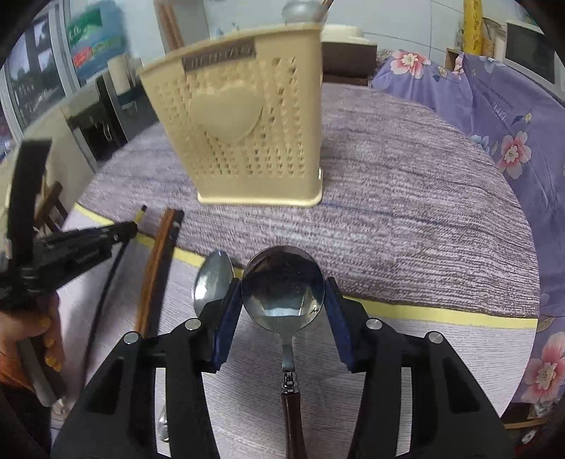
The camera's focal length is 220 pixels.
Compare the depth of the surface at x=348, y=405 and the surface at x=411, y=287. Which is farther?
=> The surface at x=411, y=287
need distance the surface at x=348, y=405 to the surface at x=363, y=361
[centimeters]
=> Roughly 7.1 cm
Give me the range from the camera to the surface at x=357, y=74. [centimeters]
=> Roughly 54.5 cm
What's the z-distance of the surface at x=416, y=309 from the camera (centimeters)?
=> Roughly 12.7 cm
